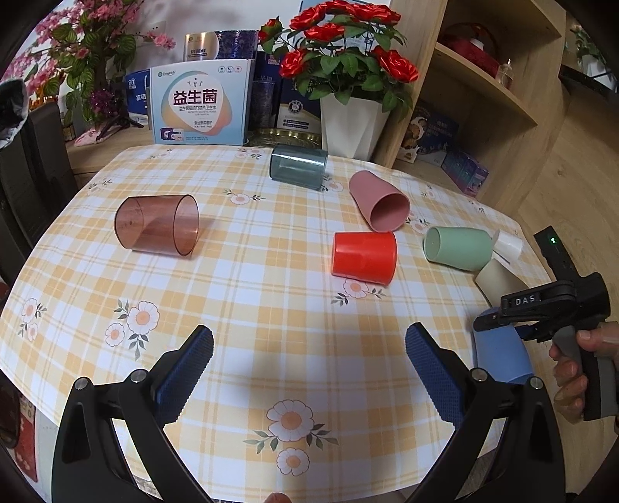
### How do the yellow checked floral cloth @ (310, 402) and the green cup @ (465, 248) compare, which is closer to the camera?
The yellow checked floral cloth is closer.

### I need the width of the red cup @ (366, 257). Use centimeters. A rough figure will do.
Around 7 cm across.

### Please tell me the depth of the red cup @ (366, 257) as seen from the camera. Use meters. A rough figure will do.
Approximately 0.25 m.

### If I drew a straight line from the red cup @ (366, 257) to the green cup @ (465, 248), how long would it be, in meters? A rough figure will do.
Looks like 0.18 m.

